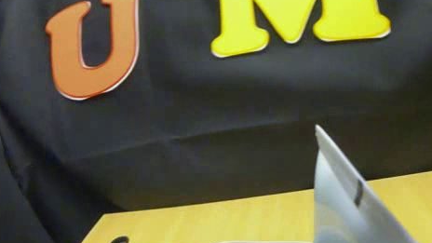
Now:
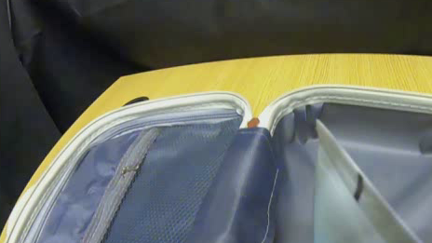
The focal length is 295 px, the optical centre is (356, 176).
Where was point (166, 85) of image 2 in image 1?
[139, 227]
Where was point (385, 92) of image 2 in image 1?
[261, 240]
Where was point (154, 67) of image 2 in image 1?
[127, 209]
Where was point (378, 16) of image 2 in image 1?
[277, 163]
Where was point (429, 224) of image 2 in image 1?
out of view
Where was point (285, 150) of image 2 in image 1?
out of view
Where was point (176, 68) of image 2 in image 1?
[145, 209]
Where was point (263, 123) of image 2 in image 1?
out of view
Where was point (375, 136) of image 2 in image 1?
out of view
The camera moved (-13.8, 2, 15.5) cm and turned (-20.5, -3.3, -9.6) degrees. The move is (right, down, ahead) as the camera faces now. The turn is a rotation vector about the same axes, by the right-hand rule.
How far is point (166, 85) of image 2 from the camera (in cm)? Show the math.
Match in image 1: (139, 227)
Lens distortion: too large to triangulate
Depth by eye ≈ 39.5 cm
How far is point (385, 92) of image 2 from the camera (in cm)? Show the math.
Match in image 1: (261, 240)
Lens distortion: too large to triangulate
Depth by eye ≈ 24.6 cm
